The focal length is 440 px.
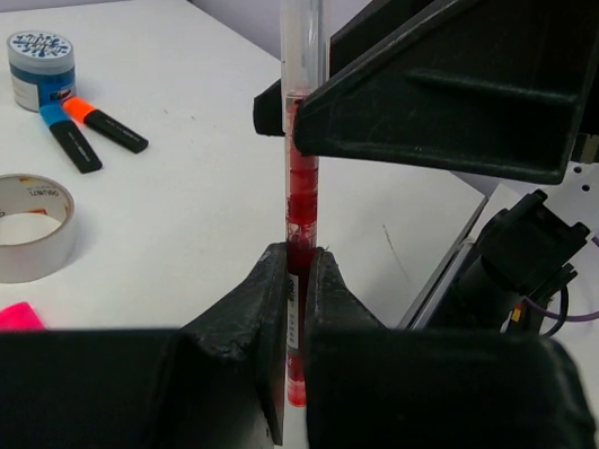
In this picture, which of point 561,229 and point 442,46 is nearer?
point 442,46

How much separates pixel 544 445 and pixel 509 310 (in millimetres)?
485

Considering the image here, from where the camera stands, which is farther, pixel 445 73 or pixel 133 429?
pixel 445 73

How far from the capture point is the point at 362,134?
4.58 inches

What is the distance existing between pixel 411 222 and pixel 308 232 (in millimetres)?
473

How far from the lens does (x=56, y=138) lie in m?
0.485

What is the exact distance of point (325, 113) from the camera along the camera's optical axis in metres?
0.111

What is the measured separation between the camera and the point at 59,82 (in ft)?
1.654

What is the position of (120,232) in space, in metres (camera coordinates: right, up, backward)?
(-0.173, -0.008, -0.435)

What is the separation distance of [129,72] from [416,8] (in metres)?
0.574

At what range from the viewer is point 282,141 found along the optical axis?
622mm

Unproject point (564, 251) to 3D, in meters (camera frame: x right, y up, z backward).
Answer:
(0.236, -0.024, -0.382)

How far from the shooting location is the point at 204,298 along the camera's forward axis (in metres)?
0.412

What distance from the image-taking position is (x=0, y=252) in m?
0.342

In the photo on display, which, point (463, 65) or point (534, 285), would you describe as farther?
point (534, 285)

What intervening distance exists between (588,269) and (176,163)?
1.938 feet

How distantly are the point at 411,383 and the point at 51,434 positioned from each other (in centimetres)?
2.5

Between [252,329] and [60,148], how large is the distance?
491 millimetres

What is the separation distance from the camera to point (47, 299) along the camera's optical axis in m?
0.368

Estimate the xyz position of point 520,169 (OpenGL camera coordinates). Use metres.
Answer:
(0.066, 0.016, -0.128)

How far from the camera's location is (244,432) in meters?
0.065

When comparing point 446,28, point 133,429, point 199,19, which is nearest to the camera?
point 133,429

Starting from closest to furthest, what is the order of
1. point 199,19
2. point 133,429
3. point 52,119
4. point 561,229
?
point 133,429 → point 561,229 → point 52,119 → point 199,19
